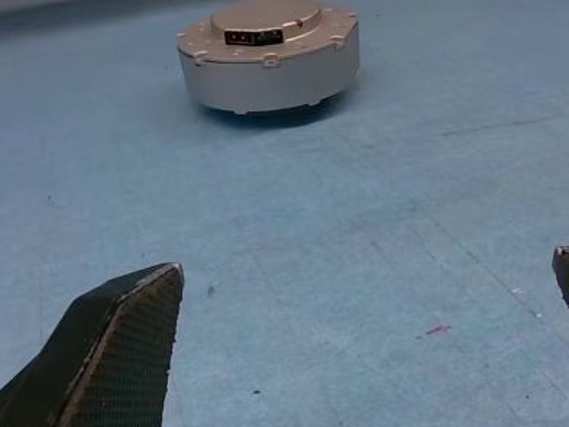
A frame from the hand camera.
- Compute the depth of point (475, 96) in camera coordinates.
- 11.4 inches
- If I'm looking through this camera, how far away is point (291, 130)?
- 10.8 inches
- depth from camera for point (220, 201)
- 9.2 inches
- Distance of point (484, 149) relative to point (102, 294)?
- 7.9 inches
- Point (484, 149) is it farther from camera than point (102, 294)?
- yep
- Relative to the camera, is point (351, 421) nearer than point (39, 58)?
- yep
